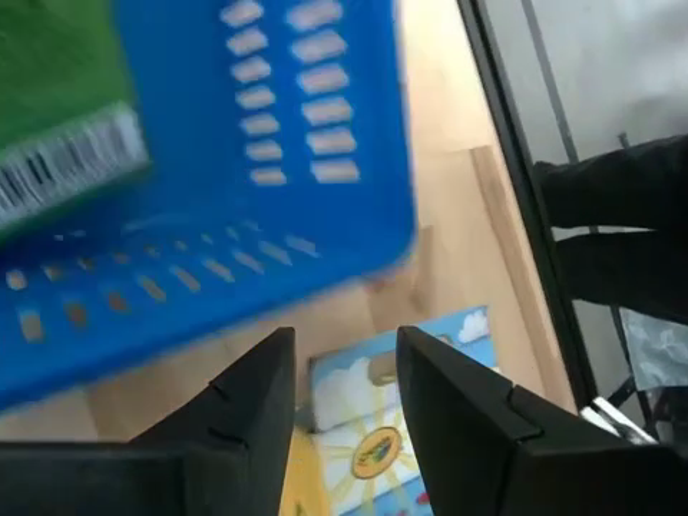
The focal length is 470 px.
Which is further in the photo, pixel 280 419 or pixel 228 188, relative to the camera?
pixel 228 188

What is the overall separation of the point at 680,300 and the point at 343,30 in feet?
2.964

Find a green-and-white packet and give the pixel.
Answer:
[3,108]

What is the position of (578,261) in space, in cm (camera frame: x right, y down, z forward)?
(46.8, 0.8, 96.6)

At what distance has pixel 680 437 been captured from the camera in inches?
64.10

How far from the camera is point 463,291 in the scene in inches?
7.18

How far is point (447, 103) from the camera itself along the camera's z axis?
0.630ft

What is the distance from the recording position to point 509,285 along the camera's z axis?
0.198 m

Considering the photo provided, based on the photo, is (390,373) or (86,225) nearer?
(86,225)

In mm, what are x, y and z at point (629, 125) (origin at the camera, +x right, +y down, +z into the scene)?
(1203, -560, 2051)

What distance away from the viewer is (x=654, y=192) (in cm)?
82.2

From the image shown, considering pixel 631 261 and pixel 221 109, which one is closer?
pixel 221 109

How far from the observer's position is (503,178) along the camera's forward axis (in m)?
0.206

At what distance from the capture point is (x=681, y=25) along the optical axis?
247.4 cm

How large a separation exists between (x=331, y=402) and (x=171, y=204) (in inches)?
2.97

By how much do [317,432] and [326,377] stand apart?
0.053 feet

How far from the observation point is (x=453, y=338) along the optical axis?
0.176 m

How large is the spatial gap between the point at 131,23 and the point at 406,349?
0.108 metres
